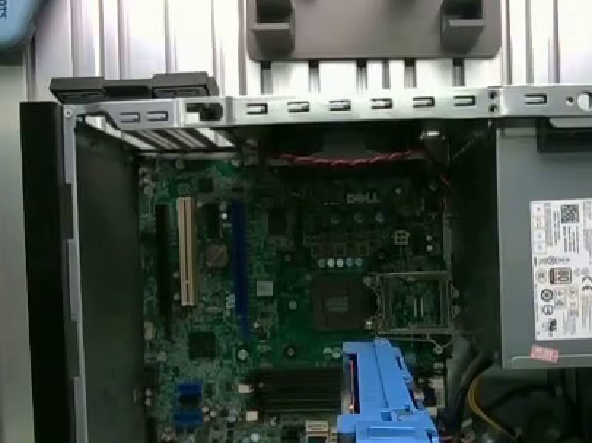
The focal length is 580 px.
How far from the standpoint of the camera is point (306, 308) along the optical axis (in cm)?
46.0

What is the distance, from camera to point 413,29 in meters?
0.473

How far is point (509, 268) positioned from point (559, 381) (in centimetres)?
19.6

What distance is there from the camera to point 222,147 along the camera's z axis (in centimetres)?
46.8

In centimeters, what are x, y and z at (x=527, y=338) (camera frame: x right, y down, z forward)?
(12.8, 6.5, 30.7)

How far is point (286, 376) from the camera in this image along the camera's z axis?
456 mm

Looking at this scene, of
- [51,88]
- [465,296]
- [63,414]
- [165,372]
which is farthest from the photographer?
[165,372]

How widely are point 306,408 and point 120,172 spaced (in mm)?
233

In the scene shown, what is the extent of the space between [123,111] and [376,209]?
0.703 ft

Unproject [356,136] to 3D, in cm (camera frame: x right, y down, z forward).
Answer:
(3.4, -4.7, 32.0)

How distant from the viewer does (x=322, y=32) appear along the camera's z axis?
47.9 cm

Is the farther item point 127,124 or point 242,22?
point 242,22

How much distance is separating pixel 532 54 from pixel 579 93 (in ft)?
0.630

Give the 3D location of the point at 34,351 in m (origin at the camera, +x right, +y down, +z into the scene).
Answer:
(-0.141, 0.071, 0.318)

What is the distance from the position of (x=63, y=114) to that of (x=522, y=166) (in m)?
0.253

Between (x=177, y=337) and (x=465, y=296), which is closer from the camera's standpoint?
(x=465, y=296)

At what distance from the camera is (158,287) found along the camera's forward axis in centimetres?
46.8

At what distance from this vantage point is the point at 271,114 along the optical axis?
0.311m

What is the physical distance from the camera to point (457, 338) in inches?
18.05

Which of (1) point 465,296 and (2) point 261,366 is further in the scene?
(2) point 261,366

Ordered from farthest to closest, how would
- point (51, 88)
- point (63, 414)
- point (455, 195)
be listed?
point (455, 195), point (51, 88), point (63, 414)

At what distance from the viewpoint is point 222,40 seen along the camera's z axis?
49.4 cm

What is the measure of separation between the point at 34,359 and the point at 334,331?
22.1cm
